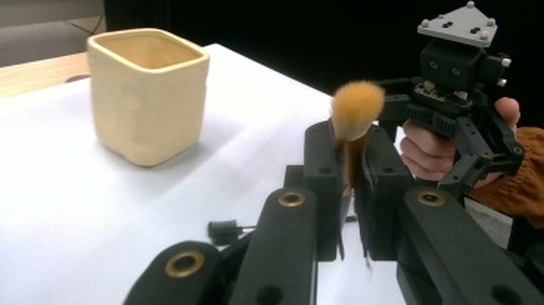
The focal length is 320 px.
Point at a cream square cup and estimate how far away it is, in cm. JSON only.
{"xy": [149, 95], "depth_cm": 27.0}
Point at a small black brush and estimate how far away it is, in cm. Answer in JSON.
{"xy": [223, 233], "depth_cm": 28.0}
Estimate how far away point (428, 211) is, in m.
0.066
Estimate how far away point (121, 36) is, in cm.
30.2
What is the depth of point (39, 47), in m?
1.387
